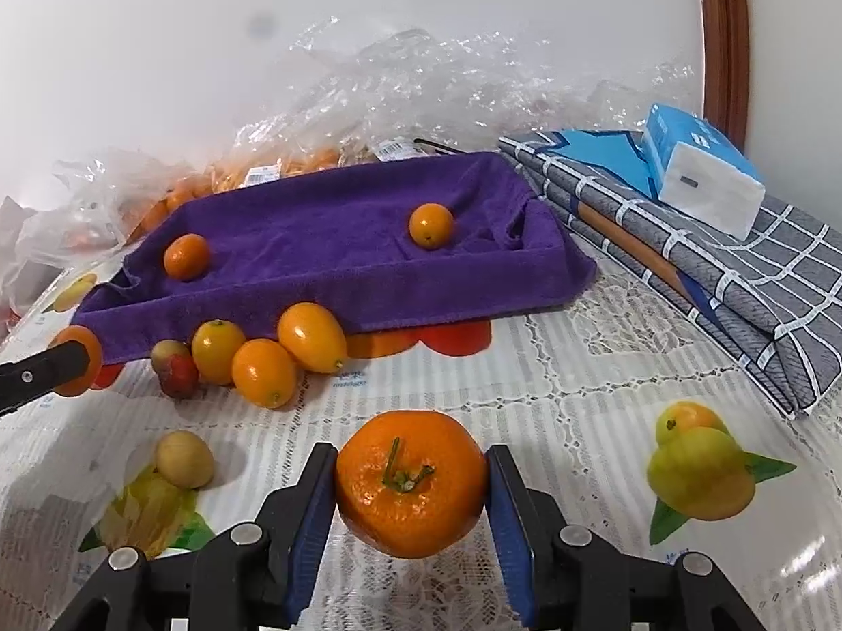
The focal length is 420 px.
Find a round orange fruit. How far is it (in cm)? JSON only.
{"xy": [411, 474], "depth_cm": 9.8}
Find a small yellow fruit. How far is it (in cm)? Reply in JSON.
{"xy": [184, 458], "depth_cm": 15.8}
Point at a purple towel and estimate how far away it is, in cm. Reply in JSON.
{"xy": [328, 237], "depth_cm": 32.7}
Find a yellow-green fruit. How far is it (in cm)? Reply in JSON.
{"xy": [700, 474], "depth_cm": 13.8}
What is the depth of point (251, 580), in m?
0.065
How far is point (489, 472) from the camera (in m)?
0.105
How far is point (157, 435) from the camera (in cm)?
19.4
